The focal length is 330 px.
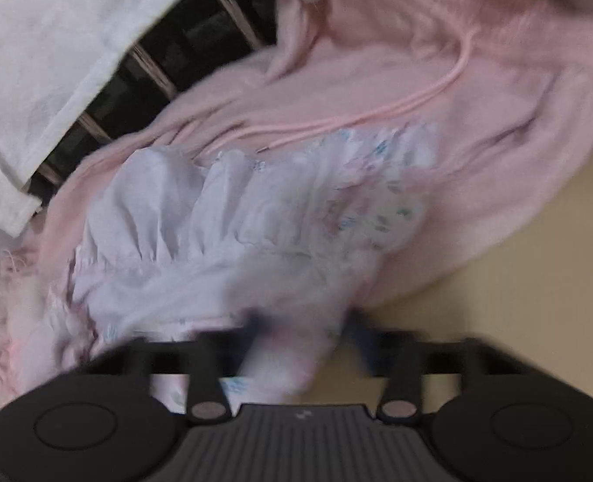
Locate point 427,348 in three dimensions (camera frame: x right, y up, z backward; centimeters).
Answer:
(3.4, -2.8, -7.6)

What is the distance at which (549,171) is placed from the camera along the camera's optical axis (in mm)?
136

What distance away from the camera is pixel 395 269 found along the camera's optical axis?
169 mm

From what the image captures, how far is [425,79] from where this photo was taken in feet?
0.688

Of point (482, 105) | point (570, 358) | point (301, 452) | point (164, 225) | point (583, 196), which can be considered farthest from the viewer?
point (164, 225)

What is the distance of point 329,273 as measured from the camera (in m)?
0.165

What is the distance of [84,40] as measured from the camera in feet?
0.815

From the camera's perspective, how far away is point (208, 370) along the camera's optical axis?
6.8 centimetres

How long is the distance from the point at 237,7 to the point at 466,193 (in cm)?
32.8

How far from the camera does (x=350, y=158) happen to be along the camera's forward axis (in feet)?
0.674

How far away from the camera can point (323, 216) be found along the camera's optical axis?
188 mm

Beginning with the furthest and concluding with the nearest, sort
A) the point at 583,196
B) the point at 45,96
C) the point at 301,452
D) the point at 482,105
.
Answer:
the point at 45,96 → the point at 482,105 → the point at 583,196 → the point at 301,452

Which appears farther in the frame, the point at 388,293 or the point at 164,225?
the point at 164,225

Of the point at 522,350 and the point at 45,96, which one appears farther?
the point at 45,96

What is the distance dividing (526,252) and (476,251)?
0.102ft

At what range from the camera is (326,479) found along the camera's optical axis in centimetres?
4.3

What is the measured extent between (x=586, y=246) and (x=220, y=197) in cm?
23.3

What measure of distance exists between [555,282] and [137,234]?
0.273 meters

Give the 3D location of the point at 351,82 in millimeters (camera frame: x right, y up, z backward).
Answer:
(48, 139, -260)

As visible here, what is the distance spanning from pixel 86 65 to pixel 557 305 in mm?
457

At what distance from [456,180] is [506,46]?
4.76 inches

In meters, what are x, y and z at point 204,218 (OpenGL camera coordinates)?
(-0.064, 0.015, -0.221)
